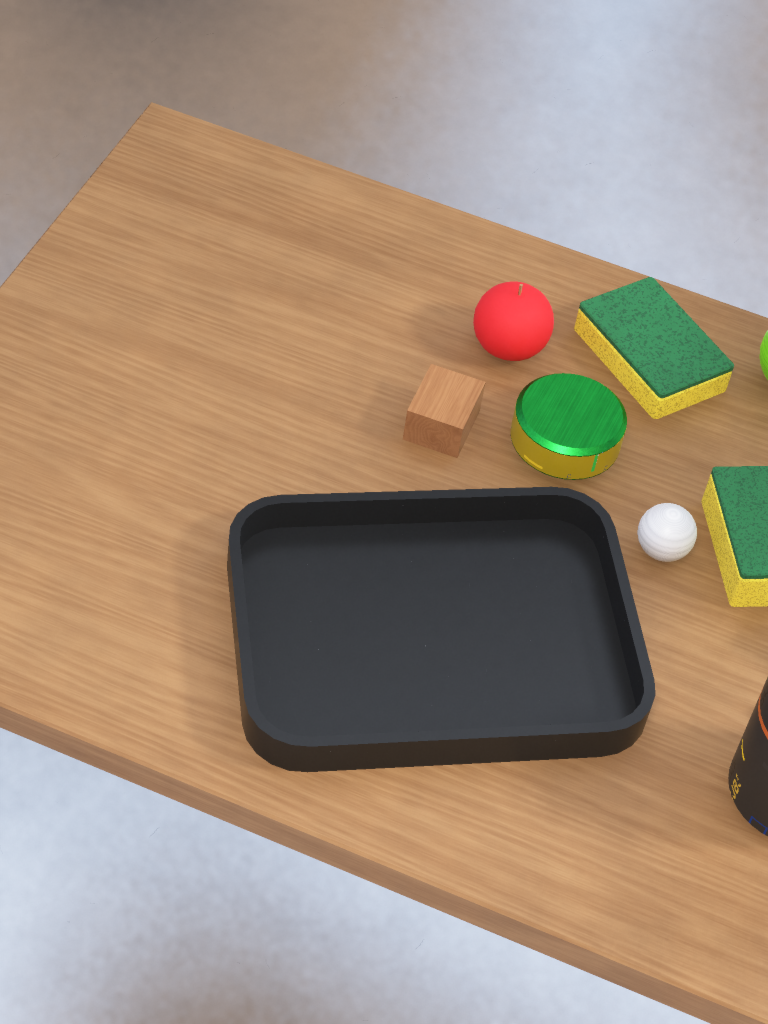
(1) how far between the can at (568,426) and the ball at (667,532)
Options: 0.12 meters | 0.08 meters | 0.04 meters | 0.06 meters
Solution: 0.12 meters
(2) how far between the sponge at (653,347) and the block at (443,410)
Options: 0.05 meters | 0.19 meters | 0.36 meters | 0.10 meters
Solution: 0.19 meters
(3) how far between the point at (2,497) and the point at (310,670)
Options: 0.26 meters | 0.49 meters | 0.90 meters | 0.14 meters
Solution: 0.26 meters
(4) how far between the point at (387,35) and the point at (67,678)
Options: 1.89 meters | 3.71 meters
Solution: 1.89 meters
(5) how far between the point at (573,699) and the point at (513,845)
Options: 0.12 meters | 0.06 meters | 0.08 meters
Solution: 0.12 meters
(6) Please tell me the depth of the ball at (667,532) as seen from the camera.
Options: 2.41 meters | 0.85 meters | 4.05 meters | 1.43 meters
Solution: 1.43 meters
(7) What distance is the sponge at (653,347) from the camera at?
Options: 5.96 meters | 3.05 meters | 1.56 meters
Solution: 1.56 meters
